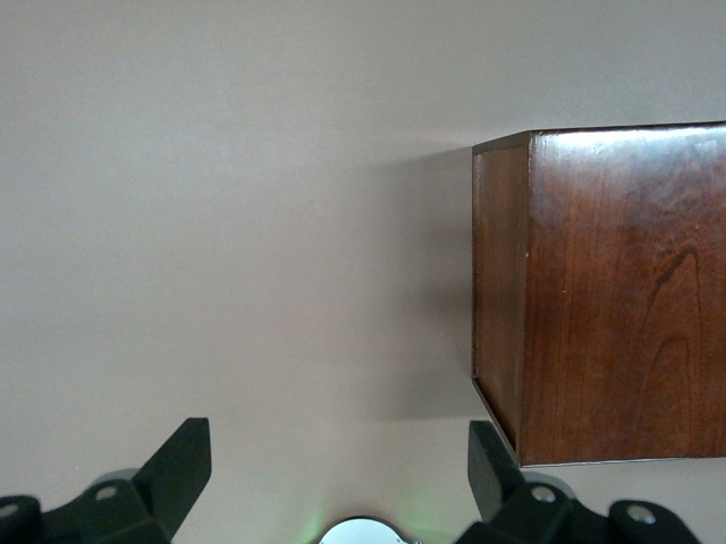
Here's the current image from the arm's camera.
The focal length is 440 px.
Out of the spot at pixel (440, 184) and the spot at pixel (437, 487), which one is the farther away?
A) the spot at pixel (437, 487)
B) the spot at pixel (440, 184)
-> A)
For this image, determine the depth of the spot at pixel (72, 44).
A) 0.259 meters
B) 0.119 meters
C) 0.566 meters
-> C)
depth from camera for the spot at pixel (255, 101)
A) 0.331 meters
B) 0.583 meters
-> B)
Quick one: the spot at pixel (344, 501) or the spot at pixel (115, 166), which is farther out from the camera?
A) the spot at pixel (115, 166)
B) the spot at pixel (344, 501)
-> B)
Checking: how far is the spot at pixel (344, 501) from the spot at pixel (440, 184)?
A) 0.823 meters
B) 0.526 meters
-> B)
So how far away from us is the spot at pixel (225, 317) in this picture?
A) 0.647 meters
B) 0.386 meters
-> A)
